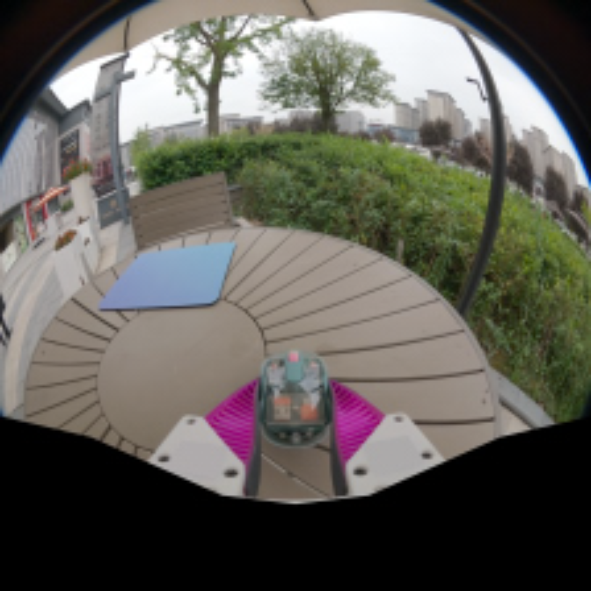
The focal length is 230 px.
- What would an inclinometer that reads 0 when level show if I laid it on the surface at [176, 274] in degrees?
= 1
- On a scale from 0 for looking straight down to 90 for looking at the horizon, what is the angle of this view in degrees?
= 52
